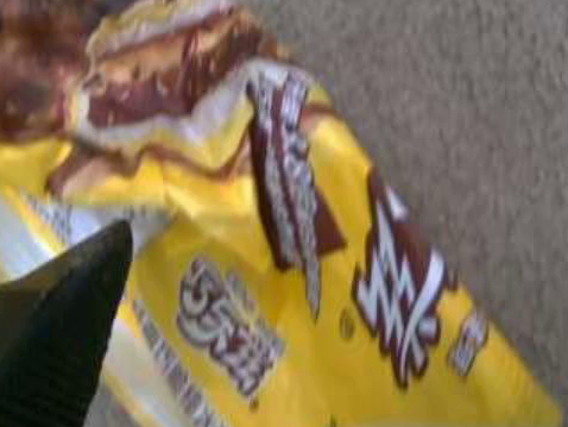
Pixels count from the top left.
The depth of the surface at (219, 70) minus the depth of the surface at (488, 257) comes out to -2.2 centimeters.
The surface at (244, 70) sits 11.9 centimeters from the camera.
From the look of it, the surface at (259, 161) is 11.6 centimeters from the camera.
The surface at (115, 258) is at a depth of 11.7 centimeters.
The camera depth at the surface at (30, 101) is 12.5 centimeters.
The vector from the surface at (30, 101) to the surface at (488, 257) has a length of 10.8 centimeters.
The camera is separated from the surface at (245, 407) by 11.9 centimeters.
